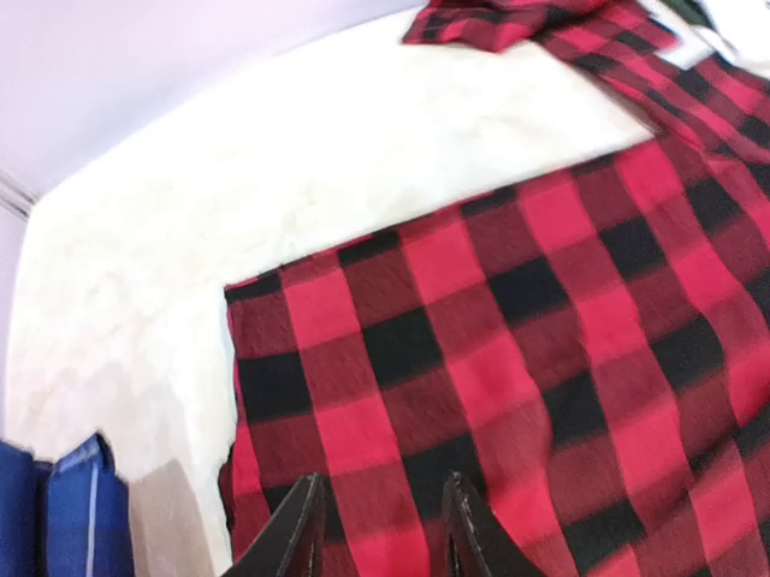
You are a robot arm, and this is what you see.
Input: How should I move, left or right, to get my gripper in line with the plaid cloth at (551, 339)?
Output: Relative to the gripper, the plaid cloth at (551, 339) is on the right.
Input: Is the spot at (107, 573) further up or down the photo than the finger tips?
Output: The spot at (107, 573) is further down in the photo.
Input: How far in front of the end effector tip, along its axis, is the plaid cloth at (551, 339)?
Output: Only counting the approach direction, the plaid cloth at (551, 339) is forward of the fingertip plane by 11.4 centimeters.
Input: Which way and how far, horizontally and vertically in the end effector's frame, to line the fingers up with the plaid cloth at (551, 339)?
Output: To line the gripper up with the plaid cloth at (551, 339) in its own frame, it should move 9.1 centimeters to the right and 2.9 centimeters down.
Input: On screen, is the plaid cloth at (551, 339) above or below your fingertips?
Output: In the picture, the plaid cloth at (551, 339) is above the fingertips.
